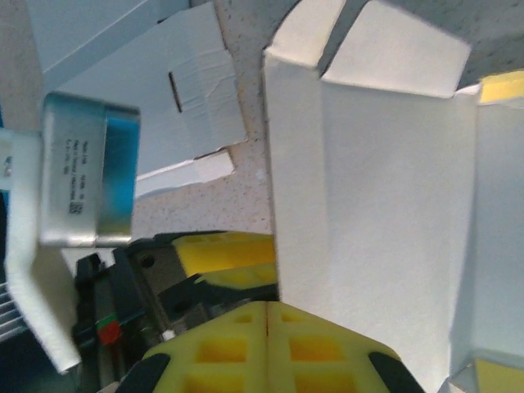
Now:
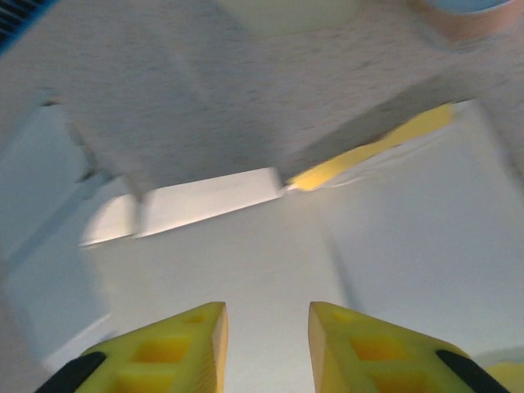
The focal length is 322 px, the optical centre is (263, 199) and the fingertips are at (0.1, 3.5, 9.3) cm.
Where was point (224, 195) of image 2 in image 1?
[421, 62]
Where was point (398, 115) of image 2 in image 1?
out of view
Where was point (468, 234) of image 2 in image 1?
out of view
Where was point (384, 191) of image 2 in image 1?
out of view
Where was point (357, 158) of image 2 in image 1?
out of view
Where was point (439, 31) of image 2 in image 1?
out of view
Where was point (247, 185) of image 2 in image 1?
[443, 60]
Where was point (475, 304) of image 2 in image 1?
out of view
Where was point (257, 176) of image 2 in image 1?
[457, 52]
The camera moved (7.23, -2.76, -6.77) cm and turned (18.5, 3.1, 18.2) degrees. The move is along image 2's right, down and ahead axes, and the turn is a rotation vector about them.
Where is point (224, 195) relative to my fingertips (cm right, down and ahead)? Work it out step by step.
In image 1: (421, 62)
Lens distortion: small
With the camera's turn undone = (421, 62) rotated by (-18.5, -3.1, -18.2) degrees = (357, 139)
Shift in x = 357 - 224 = 133 px
Pixels from centre = 357 - 263 = 94 px
Depth = (focal length * move right - pixels from centre * move ahead) / shift = (322 * 7.23 - 94 * (-6.77)) / 133 = (2328.06 - (-636.38)) / 133 = 2964.44 / 133 = 22.3 cm
Right of the camera = (x - centre x) * depth / focal length = (224 - 263) * 22.3 / 322 = -2.7 cm
Down from the camera = (y - centre y) * depth / focal length = (195 - 199) * 22.3 / 322 = -0.3 cm
From the fingertips = (right, down, depth) - fingertips = (-2.7, -0.3, 22.3) - (0.1, 3.5, 9.3) = (-2.8, -3.8, 13.0) cm
Between the fingers? no
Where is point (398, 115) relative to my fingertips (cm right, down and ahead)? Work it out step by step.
In image 1: out of view, so can't triangulate
Depth by eye: about 26.5 cm
Right of the camera = (x - centre x) * depth / focal length = (398 - 263) * 26.5 / 322 = 11.1 cm
Down from the camera = (y - centre y) * depth / focal length = (115 - 199) * 26.5 / 322 = -6.9 cm
From the fingertips = (right, down, depth) - fingertips = (11.1, -6.9, 26.5) - (0.1, 3.5, 9.3) = (11.0, -10.4, 17.2) cm
Between the fingers? no
